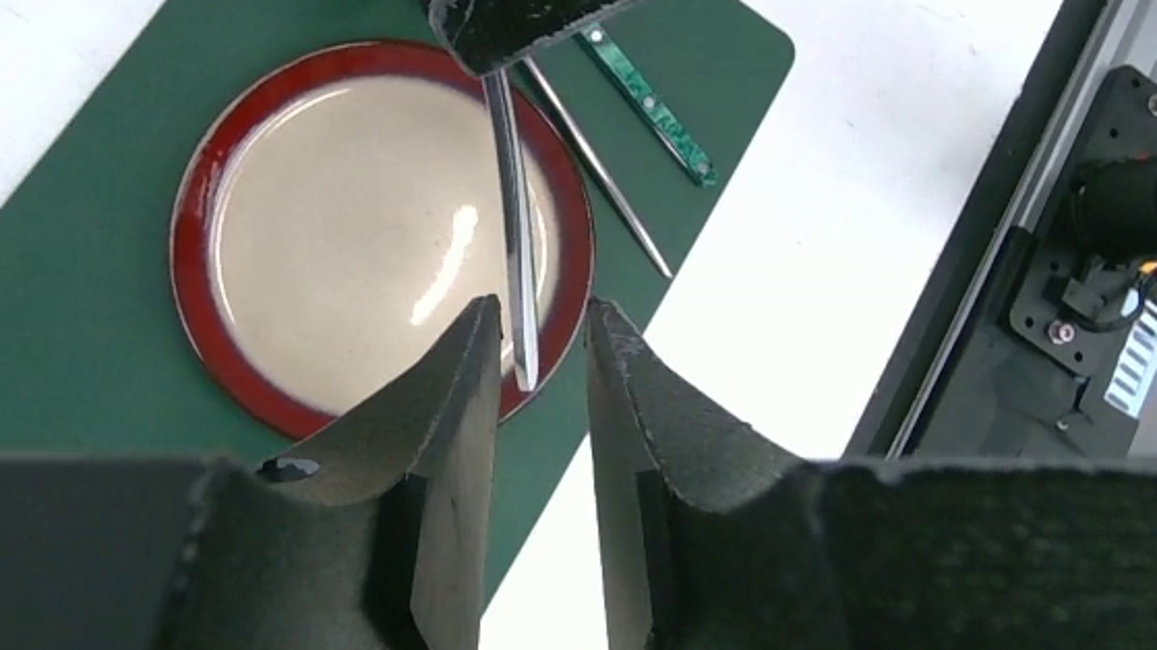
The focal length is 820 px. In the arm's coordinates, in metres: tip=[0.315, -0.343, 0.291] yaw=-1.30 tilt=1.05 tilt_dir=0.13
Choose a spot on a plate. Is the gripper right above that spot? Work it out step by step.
Plate: pixel (336, 230)
Spot straight below the gripper: (422, 332)
Gap right in the picture ≈ -0.044 m
Gap up in the picture ≈ 0.048 m
Picture right, in the arm's axes = (cos(yaw), sin(yaw)) = (cos(-1.30), sin(-1.30)) = (0.267, -0.964)
Picture up, in the arm's axes = (-sin(yaw), cos(yaw)) = (0.964, 0.267)
Move = gap right × picture right + gap up × picture up = -0.044 × (0.267, -0.964) + 0.048 × (0.964, 0.267) = (0.035, 0.055) m
Goal = tip + move = (0.315, -0.343) + (0.035, 0.055) = (0.350, -0.288) m
Distance to move = √(0.035² + 0.055²) = 0.065 m
Lined up (within 0.02 m)? 0.065 ≥ 0.02, so no
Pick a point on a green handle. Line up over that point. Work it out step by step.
Green handle: pixel (599, 44)
Spot straight below the gripper: (422, 332)
Gap right in the picture ≈ 0.091 m
Gap up in the picture ≈ 0.154 m
Picture right, in the arm's axes = (cos(yaw), sin(yaw)) = (cos(-1.30), sin(-1.30)) = (0.267, -0.964)
Picture up, in the arm's axes = (-sin(yaw), cos(yaw)) = (0.964, 0.267)
Move = gap right × picture right + gap up × picture up = 0.091 × (0.267, -0.964) + 0.154 × (0.964, 0.267) = (0.173, -0.047) m
Goal = tip + move = (0.315, -0.343) + (0.173, -0.047) = (0.488, -0.390) m
Distance to move = √(0.173² + (-0.047)²) = 0.179 m
Already lined up (within 0.02 m)? 0.179 ≥ 0.02, so no
